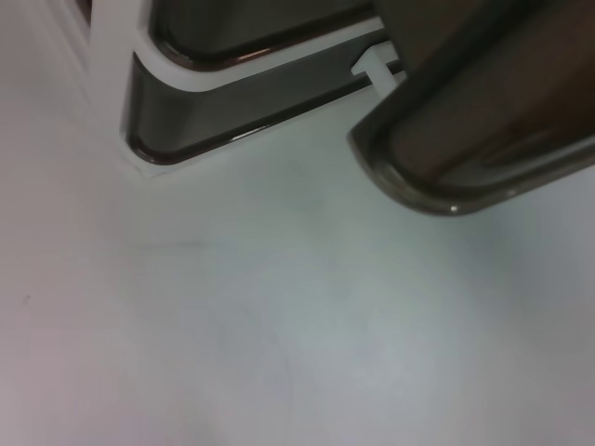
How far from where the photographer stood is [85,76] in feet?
0.87

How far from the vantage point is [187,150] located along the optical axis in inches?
10.61

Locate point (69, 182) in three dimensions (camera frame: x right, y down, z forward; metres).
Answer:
(-0.106, -0.022, 0.267)

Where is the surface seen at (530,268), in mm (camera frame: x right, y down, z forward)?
(136, 22, 333)

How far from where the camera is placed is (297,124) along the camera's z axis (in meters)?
0.30

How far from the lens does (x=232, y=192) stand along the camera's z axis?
0.29 metres

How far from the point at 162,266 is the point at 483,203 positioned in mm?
207

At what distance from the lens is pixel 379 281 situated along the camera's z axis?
0.987 ft

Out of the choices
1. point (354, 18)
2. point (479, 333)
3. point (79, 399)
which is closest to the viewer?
point (354, 18)

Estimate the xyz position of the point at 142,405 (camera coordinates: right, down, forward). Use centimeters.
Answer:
(-7.2, 8.2, 26.6)

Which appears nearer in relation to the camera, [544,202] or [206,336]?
[206,336]

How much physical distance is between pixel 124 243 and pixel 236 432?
105 millimetres

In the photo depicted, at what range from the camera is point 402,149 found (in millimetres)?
86

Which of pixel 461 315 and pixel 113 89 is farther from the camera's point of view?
pixel 461 315

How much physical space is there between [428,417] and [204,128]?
18.7 centimetres

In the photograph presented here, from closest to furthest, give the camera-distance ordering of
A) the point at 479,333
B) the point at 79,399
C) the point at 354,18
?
the point at 354,18 → the point at 79,399 → the point at 479,333

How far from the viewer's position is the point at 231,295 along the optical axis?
0.922 feet

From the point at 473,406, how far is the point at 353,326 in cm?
8.0

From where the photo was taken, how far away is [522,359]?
1.066 ft

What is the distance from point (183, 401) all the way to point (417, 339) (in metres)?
0.12

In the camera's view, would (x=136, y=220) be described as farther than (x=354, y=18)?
Yes

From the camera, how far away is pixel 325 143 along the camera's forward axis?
300 millimetres

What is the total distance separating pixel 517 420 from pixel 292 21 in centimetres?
25.0
